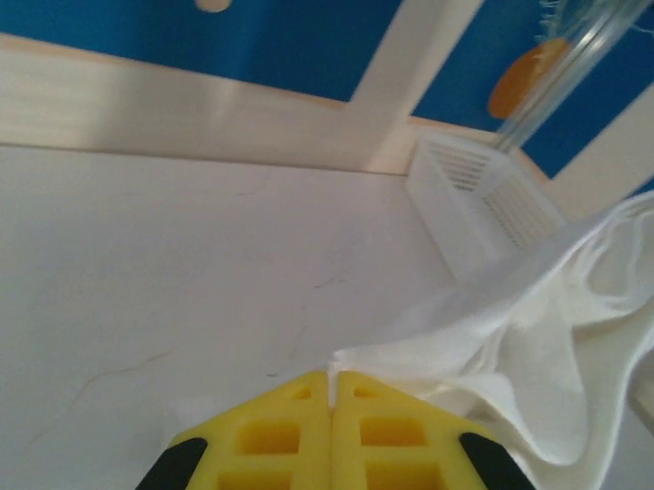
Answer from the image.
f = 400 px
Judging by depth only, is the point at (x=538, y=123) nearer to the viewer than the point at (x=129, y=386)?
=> no
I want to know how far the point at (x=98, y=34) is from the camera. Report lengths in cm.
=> 39.4cm
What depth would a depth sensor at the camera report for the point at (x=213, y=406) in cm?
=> 35.2cm
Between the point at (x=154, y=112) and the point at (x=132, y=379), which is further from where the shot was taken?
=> the point at (x=154, y=112)
